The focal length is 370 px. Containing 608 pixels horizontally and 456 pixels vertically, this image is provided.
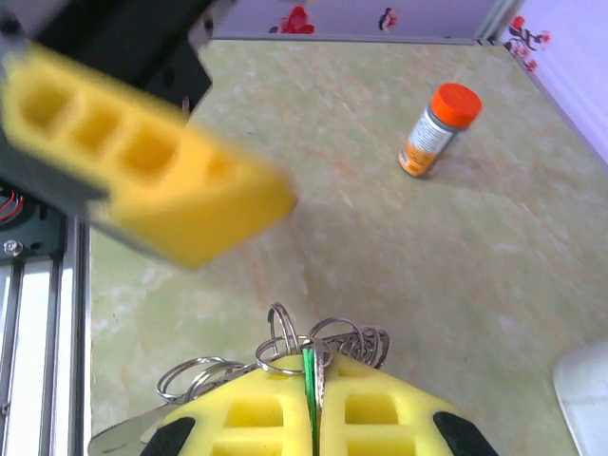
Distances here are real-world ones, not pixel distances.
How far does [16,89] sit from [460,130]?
0.40 meters

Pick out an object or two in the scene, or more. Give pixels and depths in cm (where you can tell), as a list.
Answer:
- bottle (437, 128): 40.5 cm
- keyring (285, 347)
- key (309, 372): 7.8 cm

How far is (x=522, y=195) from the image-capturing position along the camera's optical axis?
0.50 meters

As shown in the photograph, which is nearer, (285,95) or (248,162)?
(248,162)

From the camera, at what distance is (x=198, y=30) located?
14.7cm

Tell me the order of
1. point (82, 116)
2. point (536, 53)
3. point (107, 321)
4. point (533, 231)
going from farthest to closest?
point (536, 53), point (533, 231), point (107, 321), point (82, 116)

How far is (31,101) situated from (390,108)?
20.16 inches

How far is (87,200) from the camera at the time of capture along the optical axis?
0.07 meters

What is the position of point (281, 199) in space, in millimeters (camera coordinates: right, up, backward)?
(-5, 7, -82)

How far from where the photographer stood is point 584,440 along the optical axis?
0.33m

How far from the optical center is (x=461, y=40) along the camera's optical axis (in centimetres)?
69.4

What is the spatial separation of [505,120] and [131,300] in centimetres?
58.0

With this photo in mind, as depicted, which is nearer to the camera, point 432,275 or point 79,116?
point 79,116

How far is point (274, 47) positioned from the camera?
0.55 m

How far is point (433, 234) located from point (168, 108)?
0.36 m

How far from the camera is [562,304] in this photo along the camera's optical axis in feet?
1.37

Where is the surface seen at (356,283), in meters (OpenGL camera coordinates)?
(0.051, -0.056, -0.380)

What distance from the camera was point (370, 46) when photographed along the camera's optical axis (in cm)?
60.5
